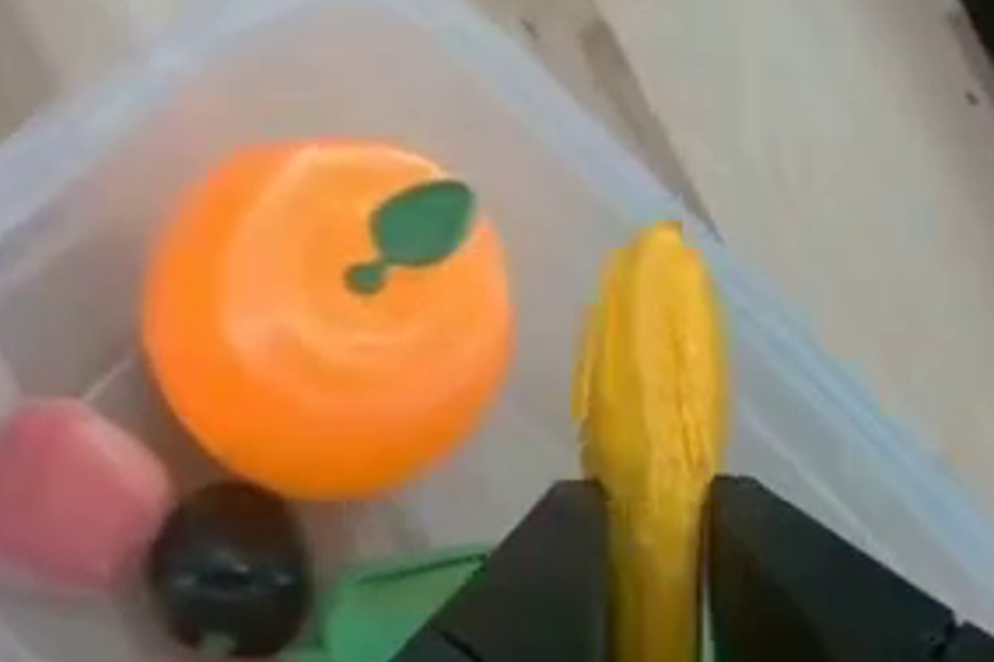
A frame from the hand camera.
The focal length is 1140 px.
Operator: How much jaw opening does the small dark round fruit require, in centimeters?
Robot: 2.2 centimetres.
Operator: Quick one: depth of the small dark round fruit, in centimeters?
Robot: 15.9 centimetres.
